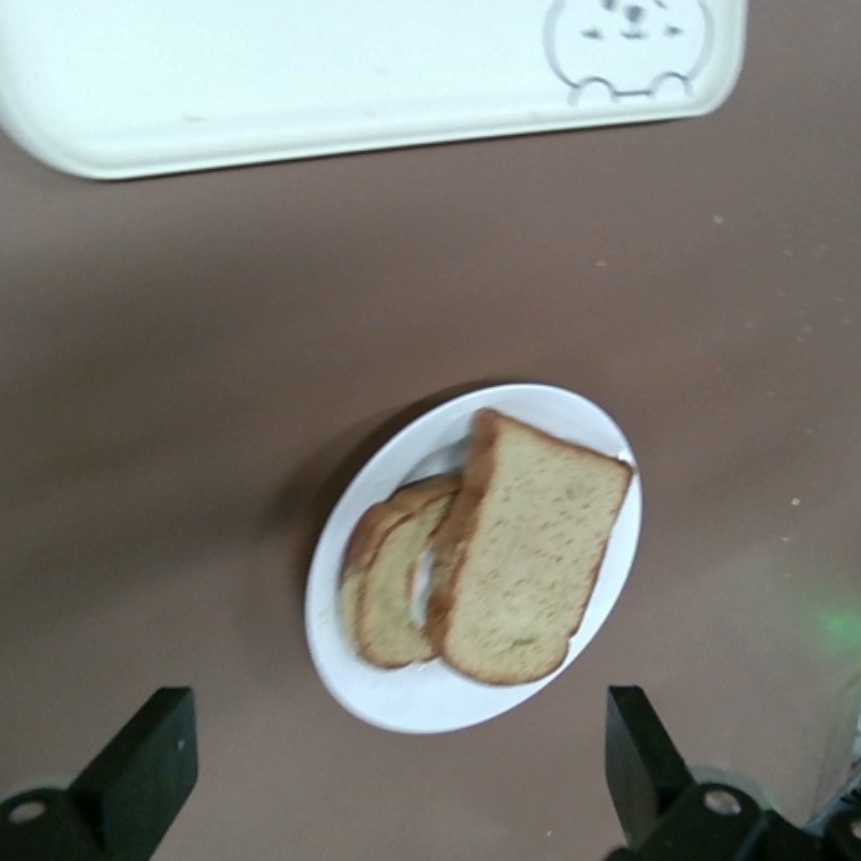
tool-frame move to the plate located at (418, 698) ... 0.3 inches to the left, 4.7 inches down, 9.9 inches forward.
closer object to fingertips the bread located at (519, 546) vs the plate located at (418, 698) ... The bread.
